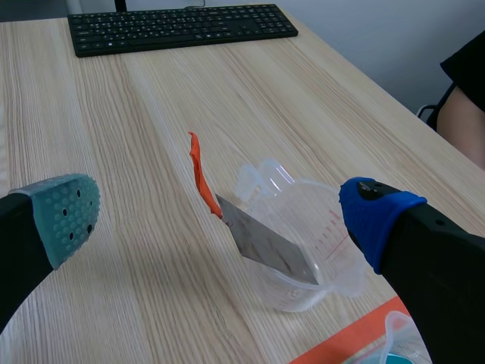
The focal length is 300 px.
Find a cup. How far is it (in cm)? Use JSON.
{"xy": [307, 246], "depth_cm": 28.4}
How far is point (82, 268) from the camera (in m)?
0.27
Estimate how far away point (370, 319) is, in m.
0.27
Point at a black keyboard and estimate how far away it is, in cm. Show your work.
Pixel: (183, 26)
Endpoints: (71, 36), (286, 17)
Span in pixels = √((286 − 71)² + (36 − 17)²) = 216 px
Actual span ≈ 41.9 cm
Depth = focal length × actual span / span in pixels = 300 × 41.9 / 216 = 58.2 cm
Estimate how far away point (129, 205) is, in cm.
31.5
